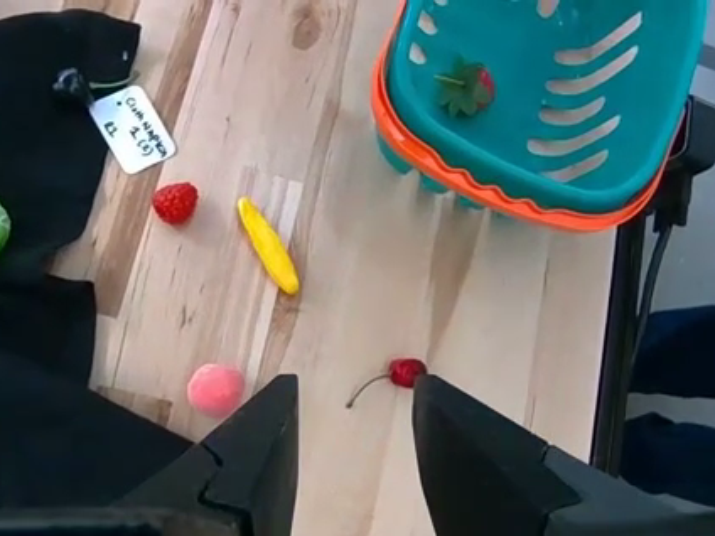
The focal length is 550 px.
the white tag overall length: 5.0 cm
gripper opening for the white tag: 3.5 cm
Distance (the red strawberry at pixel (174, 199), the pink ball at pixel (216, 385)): 11.2 cm
